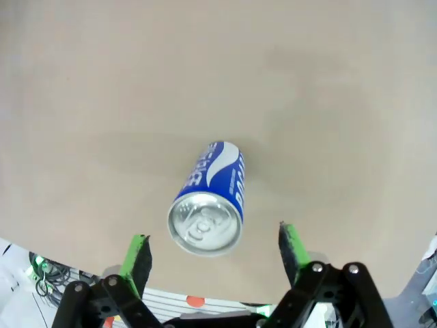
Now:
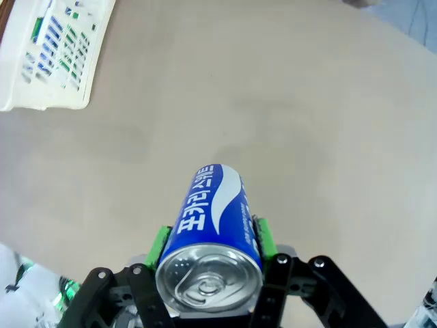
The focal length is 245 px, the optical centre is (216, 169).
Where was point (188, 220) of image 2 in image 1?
moved
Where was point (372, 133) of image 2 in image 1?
[243, 32]
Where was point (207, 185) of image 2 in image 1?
moved
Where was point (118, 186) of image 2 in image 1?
[16, 154]
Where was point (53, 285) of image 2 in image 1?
[25, 258]
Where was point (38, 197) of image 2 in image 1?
out of view
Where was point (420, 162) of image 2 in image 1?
[353, 64]
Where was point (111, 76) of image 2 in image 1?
out of view
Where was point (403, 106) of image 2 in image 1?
out of view
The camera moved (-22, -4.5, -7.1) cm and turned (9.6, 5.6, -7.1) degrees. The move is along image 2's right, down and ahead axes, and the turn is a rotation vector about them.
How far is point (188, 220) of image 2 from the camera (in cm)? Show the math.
In image 1: it moved, so can't triangulate
Depth by eye ≈ 13.1 cm
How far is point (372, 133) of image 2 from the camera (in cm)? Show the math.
In image 1: (243, 32)
Lens distortion: too large to triangulate
Depth by eye ≈ 32.2 cm
